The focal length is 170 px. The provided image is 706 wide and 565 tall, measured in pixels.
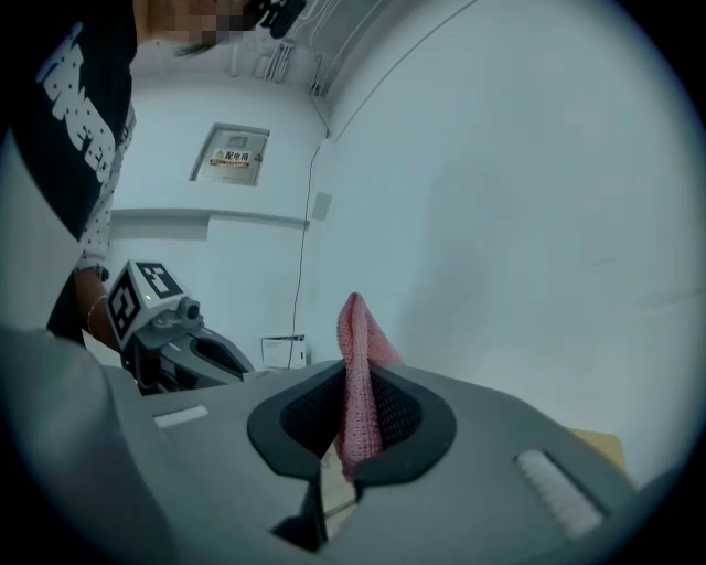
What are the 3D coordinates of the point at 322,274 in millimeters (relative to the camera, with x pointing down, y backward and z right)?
(-31, -1032, -208)

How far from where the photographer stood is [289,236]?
42.04 inches

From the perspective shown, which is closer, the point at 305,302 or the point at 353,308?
the point at 353,308

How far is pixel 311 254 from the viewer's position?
1137mm

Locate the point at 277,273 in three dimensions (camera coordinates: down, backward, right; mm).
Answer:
(-39, -1028, -513)

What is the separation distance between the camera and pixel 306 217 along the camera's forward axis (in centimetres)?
108.5

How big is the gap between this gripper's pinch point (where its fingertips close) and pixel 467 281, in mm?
357

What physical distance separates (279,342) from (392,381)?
1111 millimetres

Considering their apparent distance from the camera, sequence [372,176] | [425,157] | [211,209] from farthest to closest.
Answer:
1. [211,209]
2. [372,176]
3. [425,157]

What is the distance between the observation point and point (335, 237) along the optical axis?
3.043 ft

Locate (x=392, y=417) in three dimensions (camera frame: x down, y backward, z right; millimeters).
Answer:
(65, -64, 17)

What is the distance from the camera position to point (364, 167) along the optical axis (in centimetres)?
71.7

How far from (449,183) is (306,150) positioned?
4.039 ft

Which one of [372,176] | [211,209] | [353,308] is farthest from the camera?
[211,209]

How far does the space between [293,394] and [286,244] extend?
44.48 inches

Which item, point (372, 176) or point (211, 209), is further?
point (211, 209)

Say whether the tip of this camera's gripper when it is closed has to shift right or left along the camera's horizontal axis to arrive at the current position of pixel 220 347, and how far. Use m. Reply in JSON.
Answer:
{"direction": "left", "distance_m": 0.160}

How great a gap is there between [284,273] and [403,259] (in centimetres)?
82.0

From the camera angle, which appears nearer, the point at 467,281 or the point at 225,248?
the point at 467,281

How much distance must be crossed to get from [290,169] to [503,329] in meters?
1.417

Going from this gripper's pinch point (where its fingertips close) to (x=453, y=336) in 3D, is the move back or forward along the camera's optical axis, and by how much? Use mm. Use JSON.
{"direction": "forward", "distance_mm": 256}

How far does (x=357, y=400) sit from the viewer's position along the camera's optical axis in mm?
75

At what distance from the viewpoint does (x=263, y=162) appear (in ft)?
3.095

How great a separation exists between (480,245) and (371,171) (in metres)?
0.580

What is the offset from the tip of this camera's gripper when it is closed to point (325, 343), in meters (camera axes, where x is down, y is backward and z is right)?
(0.325, -0.821, -0.167)

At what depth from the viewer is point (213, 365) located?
12.6 cm

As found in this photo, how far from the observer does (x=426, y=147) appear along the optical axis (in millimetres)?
422
